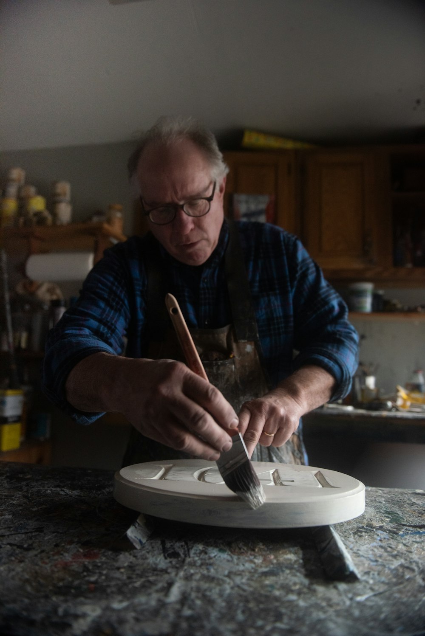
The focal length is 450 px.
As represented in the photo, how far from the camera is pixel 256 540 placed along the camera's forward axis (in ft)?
2.19

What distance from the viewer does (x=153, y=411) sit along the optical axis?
72cm

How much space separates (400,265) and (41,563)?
2.81 m

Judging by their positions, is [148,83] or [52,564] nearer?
[52,564]

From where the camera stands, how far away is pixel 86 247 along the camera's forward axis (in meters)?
3.06

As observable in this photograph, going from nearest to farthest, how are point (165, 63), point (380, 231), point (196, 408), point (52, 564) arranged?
1. point (52, 564)
2. point (196, 408)
3. point (165, 63)
4. point (380, 231)

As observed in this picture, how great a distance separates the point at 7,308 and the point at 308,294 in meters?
2.17

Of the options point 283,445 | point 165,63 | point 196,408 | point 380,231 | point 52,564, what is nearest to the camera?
point 52,564

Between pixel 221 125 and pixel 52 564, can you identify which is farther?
pixel 221 125

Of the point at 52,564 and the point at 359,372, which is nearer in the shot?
the point at 52,564

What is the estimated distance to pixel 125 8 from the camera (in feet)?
6.55

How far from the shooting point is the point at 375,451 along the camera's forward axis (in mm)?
2303

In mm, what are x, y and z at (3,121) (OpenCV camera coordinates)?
(-1375, -1294, 2938)

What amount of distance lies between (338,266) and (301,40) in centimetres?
131

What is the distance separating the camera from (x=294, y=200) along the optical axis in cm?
301

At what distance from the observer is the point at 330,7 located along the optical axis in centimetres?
200

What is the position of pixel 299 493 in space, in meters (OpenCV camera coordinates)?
(0.14, 0.28, 0.70)

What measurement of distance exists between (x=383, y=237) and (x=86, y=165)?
7.02 feet

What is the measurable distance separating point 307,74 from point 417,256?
134 centimetres

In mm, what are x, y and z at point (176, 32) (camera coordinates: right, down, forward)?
(-177, -1390, 2174)

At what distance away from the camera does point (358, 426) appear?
90.3 inches

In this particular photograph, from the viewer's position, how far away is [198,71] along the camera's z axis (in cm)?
247

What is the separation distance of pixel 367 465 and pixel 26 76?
2.79 metres
